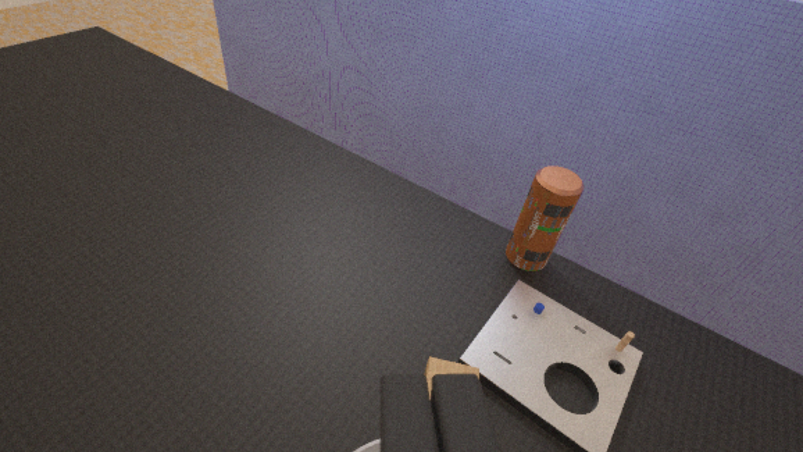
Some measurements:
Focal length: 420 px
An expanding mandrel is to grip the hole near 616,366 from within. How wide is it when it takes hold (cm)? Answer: 1.7
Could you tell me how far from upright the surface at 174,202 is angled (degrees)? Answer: 90
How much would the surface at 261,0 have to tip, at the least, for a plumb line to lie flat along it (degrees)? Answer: 0
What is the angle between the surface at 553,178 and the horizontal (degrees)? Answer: 1
